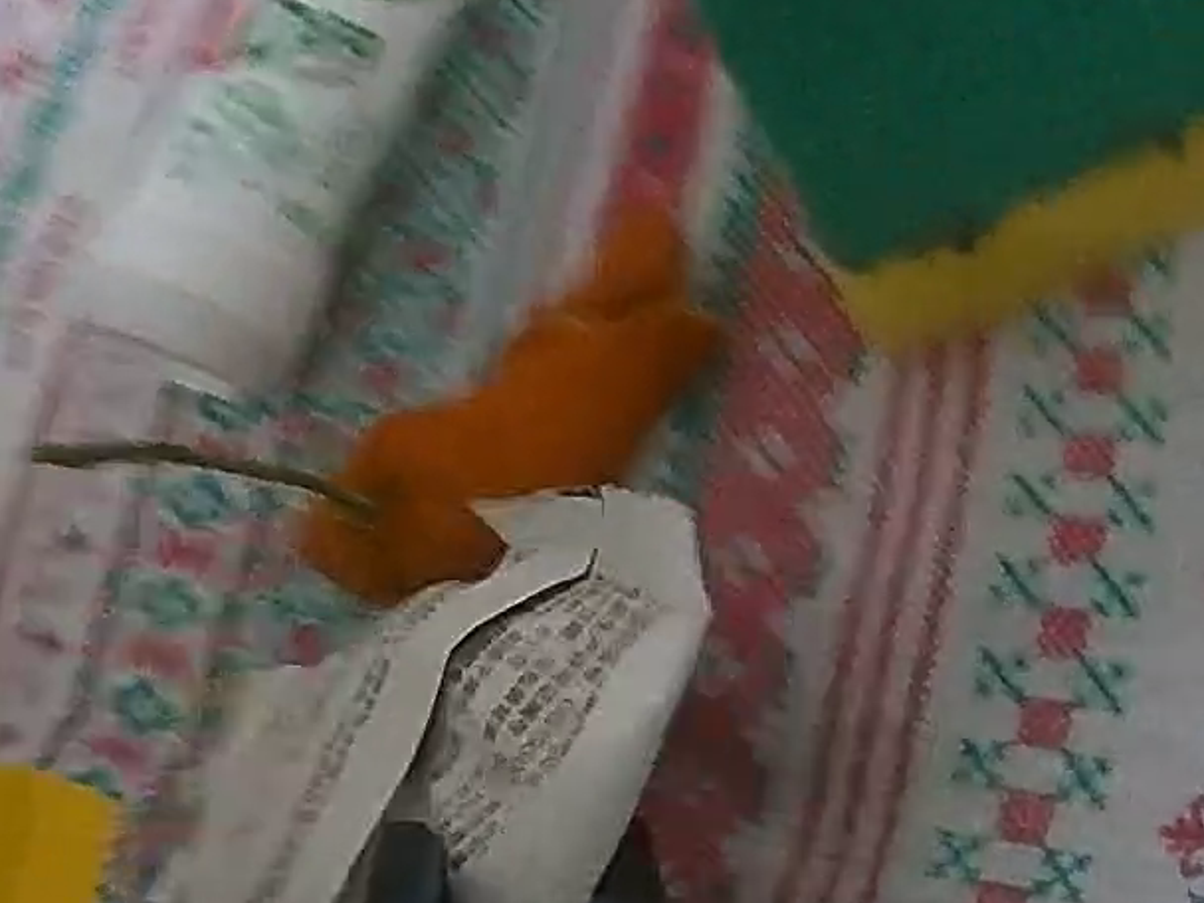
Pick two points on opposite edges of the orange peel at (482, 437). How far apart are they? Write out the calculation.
Physical size ≈ 6.6 cm
Endpoints: (305, 560), (689, 294)
Apparent size = sqrt((689 - 305)^2 + (560 - 294)^2) = 467 px
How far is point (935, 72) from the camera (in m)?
0.126
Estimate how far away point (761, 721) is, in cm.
14.5
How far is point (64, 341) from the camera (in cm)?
23.1
